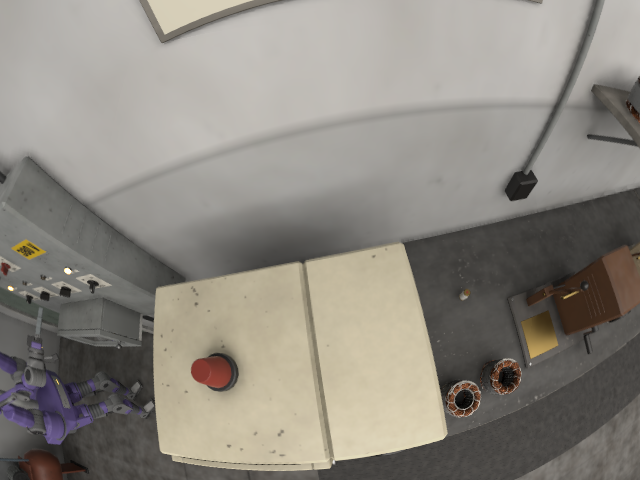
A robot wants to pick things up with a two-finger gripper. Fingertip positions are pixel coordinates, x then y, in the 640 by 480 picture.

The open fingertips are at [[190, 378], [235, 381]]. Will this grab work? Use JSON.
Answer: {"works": true}

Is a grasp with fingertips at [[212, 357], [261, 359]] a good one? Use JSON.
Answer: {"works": false, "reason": "finger_hits_object"}

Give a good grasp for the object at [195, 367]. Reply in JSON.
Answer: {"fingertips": [[212, 398], [214, 346]]}

